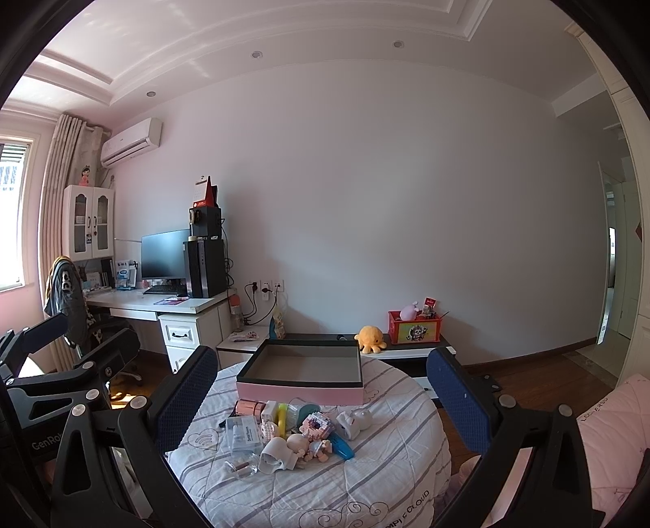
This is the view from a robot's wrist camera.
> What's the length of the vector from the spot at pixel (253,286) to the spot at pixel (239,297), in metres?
~0.14 meters
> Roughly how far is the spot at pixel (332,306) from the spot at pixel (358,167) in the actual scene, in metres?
~0.98 meters
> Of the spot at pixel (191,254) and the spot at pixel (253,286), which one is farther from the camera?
the spot at pixel (253,286)
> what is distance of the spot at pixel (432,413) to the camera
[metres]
~0.42 meters
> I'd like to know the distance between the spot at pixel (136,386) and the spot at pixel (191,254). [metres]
~1.25 meters
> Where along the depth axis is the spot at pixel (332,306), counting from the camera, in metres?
~1.74 meters
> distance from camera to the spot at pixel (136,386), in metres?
~1.50 meters
